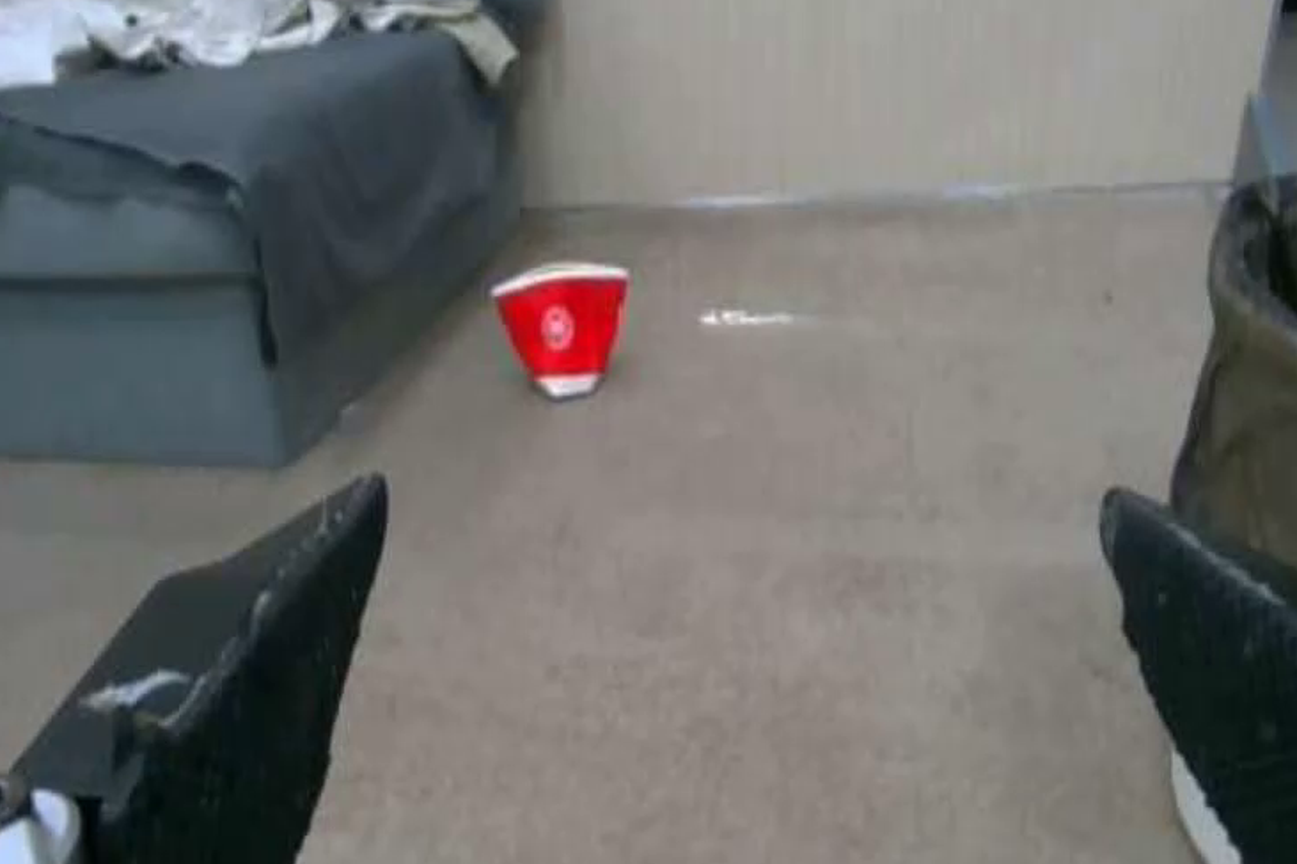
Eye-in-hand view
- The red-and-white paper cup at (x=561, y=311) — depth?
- About 97.4 centimeters.
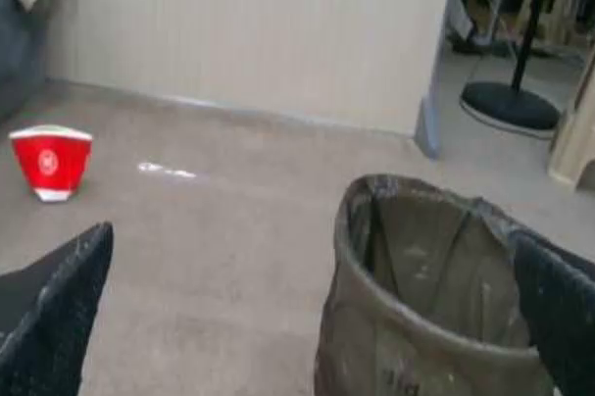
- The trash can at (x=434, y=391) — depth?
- About 40.4 centimeters.
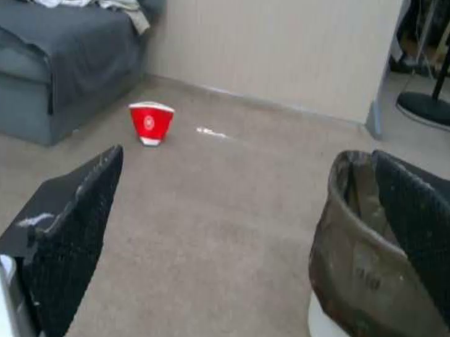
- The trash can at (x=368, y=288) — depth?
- About 45.3 centimeters.
